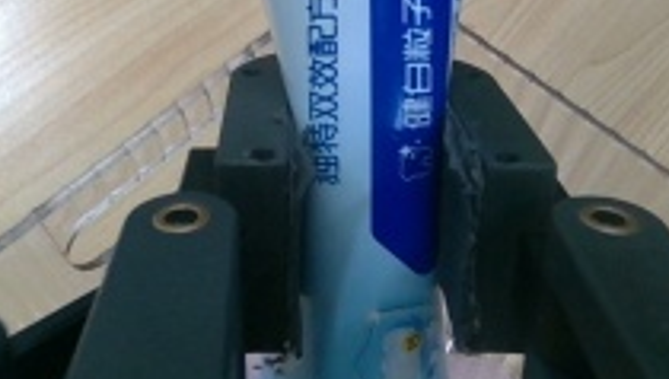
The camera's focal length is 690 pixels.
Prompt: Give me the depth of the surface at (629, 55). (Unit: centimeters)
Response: 28.8 cm

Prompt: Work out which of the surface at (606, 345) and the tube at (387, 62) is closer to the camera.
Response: the surface at (606, 345)

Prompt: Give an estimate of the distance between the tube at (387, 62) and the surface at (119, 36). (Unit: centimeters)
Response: 22.7 cm

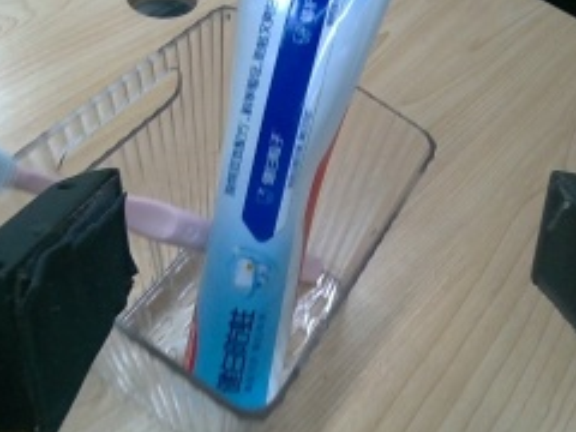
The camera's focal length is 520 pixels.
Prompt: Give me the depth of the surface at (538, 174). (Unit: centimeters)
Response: 31.9 cm

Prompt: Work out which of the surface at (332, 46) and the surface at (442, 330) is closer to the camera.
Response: the surface at (332, 46)

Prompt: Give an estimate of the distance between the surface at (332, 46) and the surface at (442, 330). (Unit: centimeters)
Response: 15.6 cm

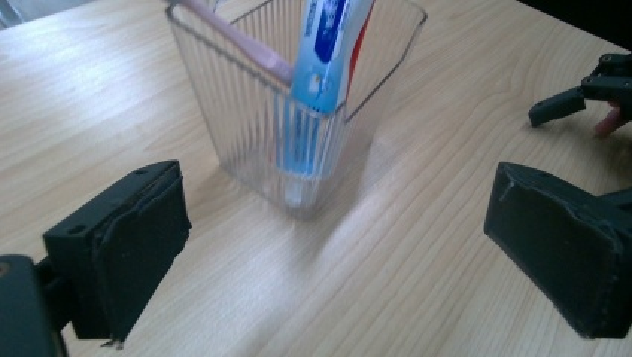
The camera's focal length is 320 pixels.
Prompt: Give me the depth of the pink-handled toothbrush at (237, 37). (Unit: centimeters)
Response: 16.6 cm

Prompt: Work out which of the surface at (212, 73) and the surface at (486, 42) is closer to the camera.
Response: the surface at (212, 73)

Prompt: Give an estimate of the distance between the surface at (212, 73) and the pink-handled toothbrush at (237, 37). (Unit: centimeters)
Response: 2.4 cm

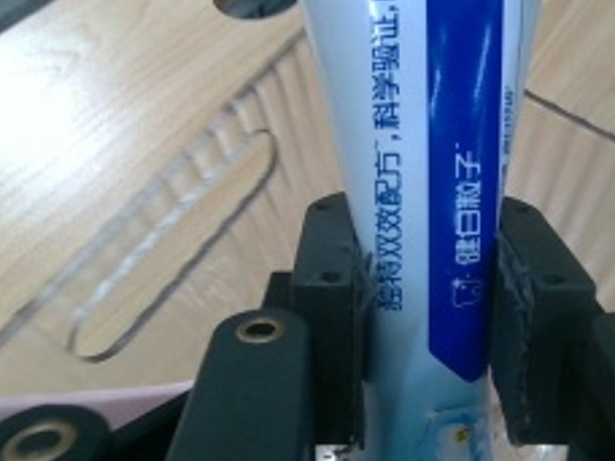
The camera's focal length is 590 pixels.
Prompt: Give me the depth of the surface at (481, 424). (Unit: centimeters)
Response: 9.0 cm

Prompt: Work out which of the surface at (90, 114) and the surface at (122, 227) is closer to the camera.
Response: the surface at (122, 227)

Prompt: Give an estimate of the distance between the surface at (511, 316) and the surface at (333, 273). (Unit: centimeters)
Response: 2.6 cm

